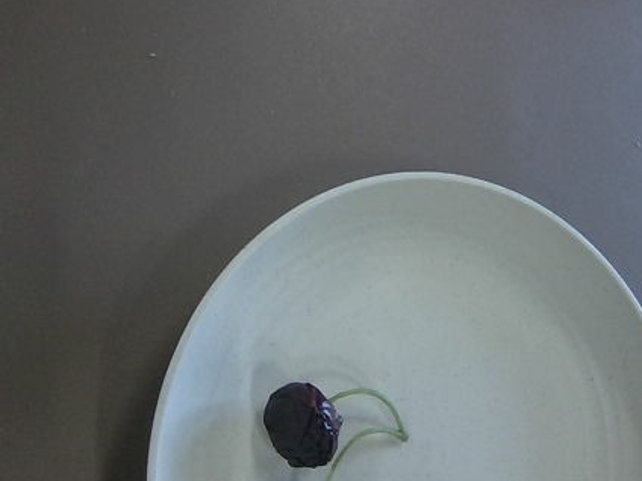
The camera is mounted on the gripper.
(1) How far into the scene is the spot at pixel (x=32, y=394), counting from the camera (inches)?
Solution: 9 in
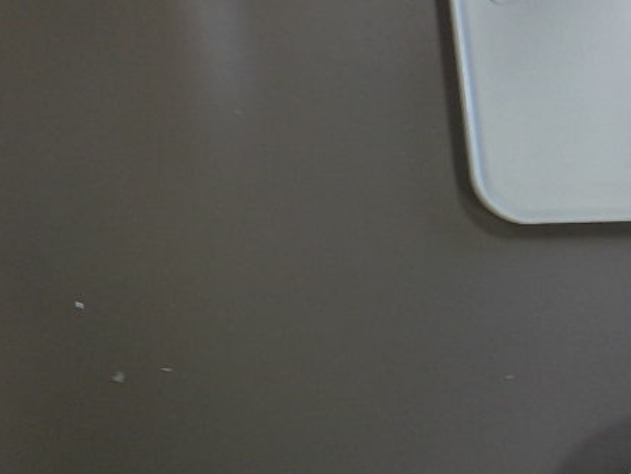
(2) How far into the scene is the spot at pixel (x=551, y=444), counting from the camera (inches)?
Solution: 16 in
